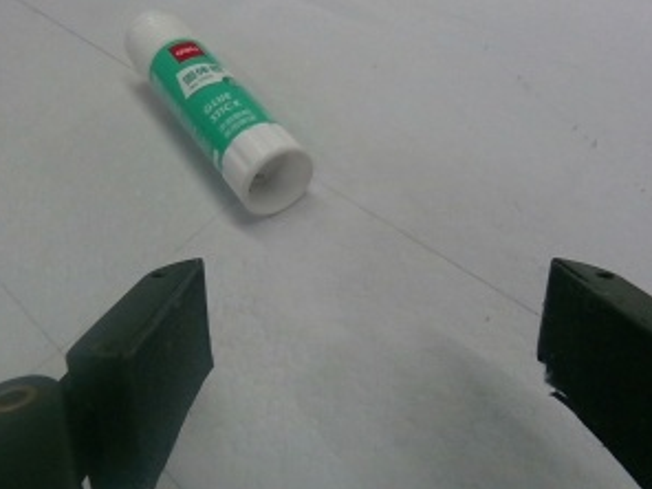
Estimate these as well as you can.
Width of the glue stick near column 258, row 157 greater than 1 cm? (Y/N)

Y

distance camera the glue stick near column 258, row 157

14.0 cm

